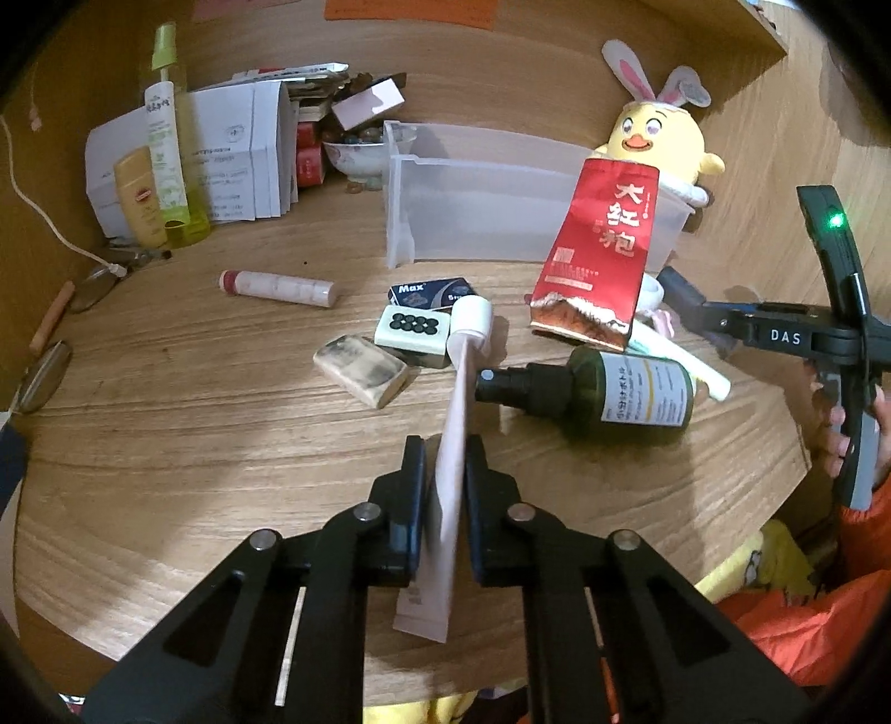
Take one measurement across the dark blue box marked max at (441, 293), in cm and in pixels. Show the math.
Actual span: about 5.1 cm
Opposite edges: (388, 299), (473, 290)
Span in pixels = sqrt((473 - 388)^2 + (299 - 290)^2) = 85 px
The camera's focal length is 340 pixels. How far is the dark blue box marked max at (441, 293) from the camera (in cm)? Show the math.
Depth = focal length * actual span / span in pixels = 340 * 5.1 / 85 = 20.4 cm
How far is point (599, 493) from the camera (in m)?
0.127
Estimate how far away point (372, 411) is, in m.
0.146
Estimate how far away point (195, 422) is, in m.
0.128
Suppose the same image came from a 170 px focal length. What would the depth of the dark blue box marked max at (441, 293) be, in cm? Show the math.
Depth = focal length * actual span / span in pixels = 170 * 5.1 / 85 = 10.2 cm
